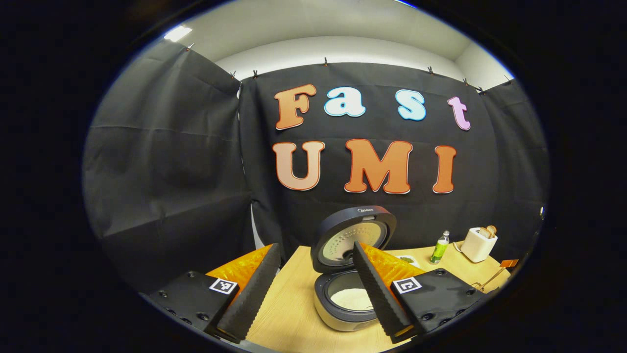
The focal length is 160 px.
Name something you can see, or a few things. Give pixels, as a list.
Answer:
- counter (289, 314)

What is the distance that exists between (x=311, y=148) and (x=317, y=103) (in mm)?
316

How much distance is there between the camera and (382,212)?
12.51 inches

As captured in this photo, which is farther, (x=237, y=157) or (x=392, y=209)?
(x=237, y=157)

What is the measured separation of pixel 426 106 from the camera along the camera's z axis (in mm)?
651

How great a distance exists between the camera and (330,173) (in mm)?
837

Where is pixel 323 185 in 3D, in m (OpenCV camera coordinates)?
(0.048, 0.040, 0.859)

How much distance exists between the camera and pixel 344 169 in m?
0.813

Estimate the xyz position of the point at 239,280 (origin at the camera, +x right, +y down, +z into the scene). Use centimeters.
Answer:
(-5.1, 7.8, 7.6)

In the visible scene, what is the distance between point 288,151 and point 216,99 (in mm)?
608

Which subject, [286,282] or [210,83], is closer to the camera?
[286,282]

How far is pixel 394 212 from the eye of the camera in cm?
76.4

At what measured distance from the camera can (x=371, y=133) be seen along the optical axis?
761 mm

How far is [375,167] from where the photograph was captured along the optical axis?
0.767 meters

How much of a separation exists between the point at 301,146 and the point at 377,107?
50.3 centimetres

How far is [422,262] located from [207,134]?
53.36 inches

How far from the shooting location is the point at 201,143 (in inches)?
24.47

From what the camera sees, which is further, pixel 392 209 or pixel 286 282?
pixel 392 209
